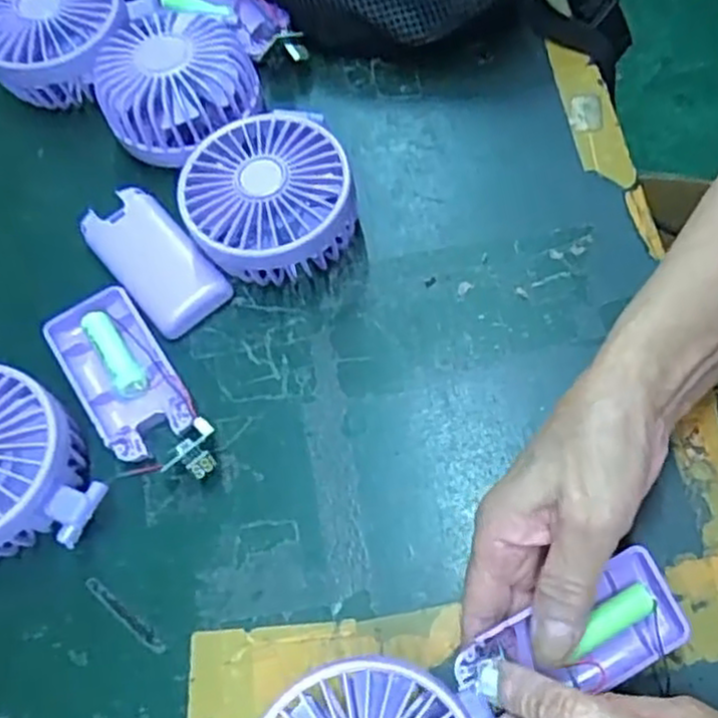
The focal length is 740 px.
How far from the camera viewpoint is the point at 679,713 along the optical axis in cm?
23.4

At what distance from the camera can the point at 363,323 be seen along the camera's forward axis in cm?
39.6

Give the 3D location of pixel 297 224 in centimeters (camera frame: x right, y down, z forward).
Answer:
(-2.9, -6.9, 40.0)

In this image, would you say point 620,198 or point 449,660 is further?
point 620,198

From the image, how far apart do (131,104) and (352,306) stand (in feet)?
0.544

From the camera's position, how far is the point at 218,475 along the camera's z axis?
1.221ft

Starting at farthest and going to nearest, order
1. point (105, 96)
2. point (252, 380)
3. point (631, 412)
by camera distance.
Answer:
point (105, 96) > point (252, 380) > point (631, 412)

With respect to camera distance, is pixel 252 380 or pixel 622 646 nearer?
pixel 622 646

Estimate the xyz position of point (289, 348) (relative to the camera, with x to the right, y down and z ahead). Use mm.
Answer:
(-33, -4, 397)

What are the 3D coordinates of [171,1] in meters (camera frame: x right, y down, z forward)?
(-0.113, -0.223, 0.505)

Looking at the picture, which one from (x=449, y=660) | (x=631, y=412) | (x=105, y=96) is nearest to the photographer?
(x=631, y=412)

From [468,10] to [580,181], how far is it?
11.8 centimetres

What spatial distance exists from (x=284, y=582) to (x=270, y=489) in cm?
4.6

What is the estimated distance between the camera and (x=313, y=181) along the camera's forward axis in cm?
39.1

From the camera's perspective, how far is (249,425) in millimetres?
381

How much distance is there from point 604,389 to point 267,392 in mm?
180

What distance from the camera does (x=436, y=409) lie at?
0.366m

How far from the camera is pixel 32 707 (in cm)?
33.9

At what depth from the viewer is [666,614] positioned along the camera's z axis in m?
0.286

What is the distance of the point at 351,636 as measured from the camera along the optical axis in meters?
0.326

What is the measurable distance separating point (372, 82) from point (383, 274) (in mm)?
140

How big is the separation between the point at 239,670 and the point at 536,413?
0.595 ft
